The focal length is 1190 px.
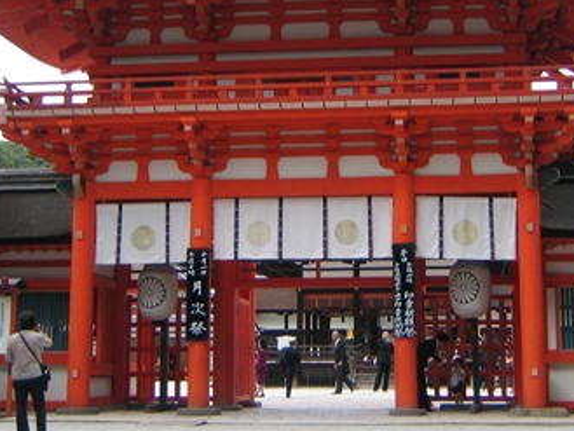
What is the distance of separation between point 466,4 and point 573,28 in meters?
3.72

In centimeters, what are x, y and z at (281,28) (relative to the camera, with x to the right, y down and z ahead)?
(-9, -306, 1931)

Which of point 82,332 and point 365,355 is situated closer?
point 82,332

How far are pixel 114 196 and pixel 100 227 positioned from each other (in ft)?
1.80

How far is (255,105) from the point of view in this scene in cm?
1765

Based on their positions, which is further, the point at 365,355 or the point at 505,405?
the point at 365,355

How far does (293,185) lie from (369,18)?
3091mm

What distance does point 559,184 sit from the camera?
64.7ft

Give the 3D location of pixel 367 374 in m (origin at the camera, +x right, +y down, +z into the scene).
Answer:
(2.62, 5.14, 38.84)

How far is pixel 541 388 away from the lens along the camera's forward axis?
17865 millimetres

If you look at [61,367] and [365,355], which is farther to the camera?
[365,355]

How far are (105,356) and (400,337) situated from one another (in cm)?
511

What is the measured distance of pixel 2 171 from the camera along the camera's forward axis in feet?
71.5

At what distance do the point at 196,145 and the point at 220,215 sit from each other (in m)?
1.22

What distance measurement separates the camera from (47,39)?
23.0 meters

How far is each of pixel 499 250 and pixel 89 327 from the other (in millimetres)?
6474

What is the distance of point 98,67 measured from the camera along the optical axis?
1985cm

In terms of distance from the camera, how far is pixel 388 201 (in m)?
18.3

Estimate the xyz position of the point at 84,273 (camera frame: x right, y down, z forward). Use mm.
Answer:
(-3148, 888, 18766)

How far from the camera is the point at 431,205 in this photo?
59.9 feet

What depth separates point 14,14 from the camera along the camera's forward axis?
21178mm
